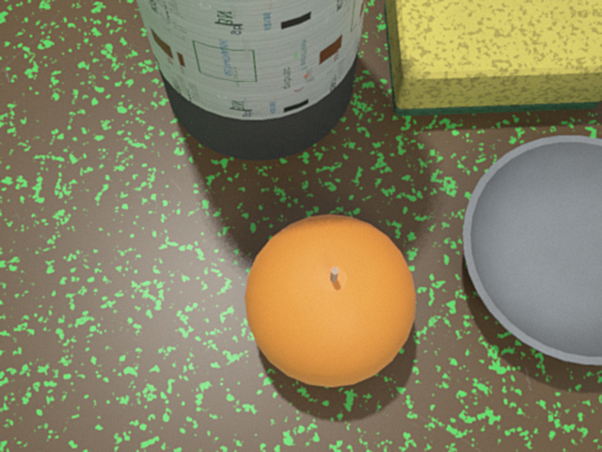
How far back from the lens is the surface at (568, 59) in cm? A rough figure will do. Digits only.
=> 32
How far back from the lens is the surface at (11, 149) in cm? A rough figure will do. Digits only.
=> 35
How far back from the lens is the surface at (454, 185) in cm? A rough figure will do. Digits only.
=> 34
